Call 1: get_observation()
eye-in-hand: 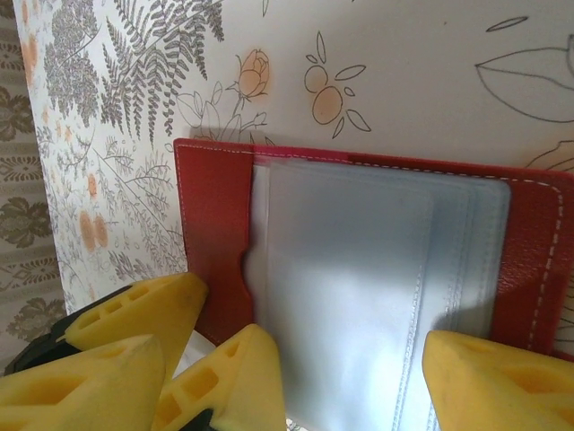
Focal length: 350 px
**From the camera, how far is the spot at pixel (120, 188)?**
25.0 cm.

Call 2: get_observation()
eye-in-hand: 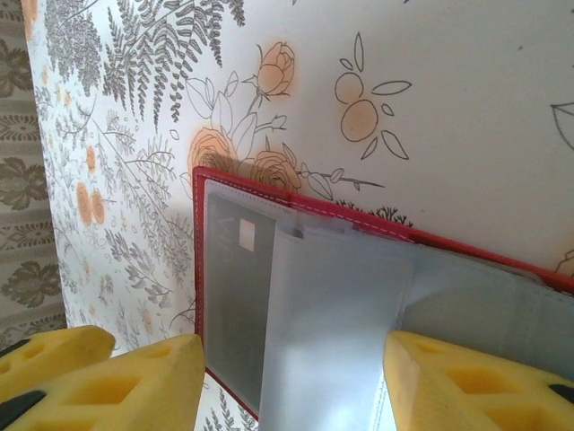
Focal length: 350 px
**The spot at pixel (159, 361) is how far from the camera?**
7.5 cm.

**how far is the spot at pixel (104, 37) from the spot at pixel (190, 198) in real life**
13.5 cm.

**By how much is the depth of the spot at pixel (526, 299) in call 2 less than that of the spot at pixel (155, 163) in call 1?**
13.2 cm.

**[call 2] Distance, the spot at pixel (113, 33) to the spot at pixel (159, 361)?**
21.1 cm.

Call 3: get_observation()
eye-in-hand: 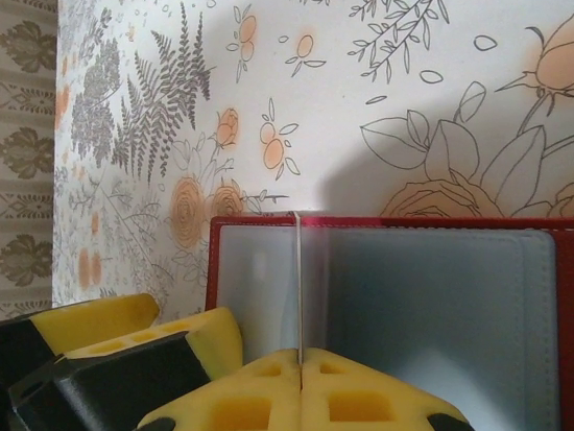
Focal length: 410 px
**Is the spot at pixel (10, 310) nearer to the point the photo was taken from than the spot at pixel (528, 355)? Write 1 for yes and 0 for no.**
0

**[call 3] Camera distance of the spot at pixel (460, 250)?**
9.6 cm.

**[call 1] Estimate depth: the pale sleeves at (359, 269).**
10.7 cm.

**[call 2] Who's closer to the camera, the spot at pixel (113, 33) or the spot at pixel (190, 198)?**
The spot at pixel (190, 198).

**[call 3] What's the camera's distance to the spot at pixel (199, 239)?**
21.1 cm.

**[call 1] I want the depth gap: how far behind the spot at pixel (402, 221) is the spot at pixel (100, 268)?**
21.9 cm.

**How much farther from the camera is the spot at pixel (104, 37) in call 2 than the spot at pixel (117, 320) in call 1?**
6.9 cm.

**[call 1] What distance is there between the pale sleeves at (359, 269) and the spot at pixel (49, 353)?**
13.0 cm.

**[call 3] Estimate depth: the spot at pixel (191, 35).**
22.2 cm.

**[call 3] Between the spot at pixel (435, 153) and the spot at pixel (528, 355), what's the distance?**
5.4 cm.

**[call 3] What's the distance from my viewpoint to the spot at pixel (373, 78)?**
12.6 cm.

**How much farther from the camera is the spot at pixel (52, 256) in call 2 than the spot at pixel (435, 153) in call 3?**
38.9 cm.

